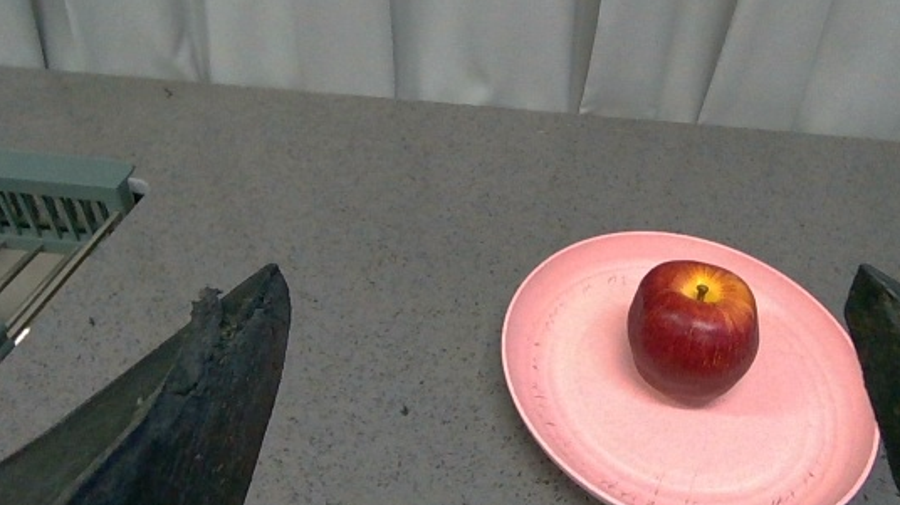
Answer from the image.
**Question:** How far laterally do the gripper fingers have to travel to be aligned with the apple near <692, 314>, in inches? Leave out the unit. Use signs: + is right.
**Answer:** 3.9

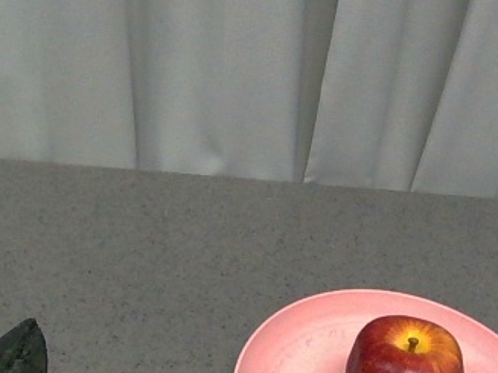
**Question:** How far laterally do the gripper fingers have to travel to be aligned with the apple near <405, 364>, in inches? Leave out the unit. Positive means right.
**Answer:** 3.8

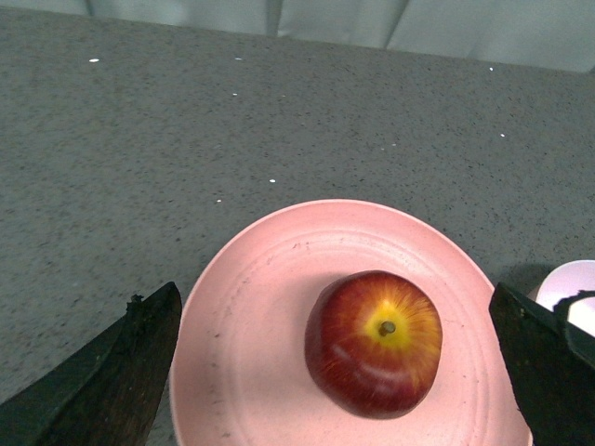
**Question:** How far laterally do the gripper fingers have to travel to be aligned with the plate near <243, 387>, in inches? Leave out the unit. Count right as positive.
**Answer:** -1.7

